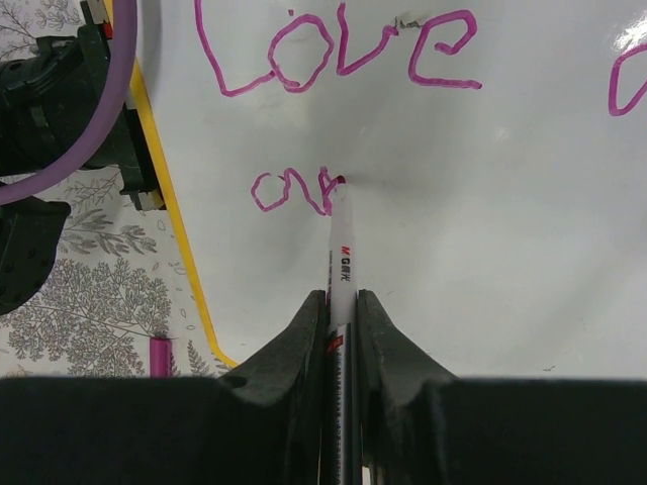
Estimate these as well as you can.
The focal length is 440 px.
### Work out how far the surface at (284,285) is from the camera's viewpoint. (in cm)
about 23.6 cm

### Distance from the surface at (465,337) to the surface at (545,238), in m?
about 0.081 m

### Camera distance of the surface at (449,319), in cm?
about 23.7 cm

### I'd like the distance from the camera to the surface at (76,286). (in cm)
about 34.7 cm

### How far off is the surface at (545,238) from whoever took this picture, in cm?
about 18.9 cm

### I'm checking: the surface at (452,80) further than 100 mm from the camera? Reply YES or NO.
YES

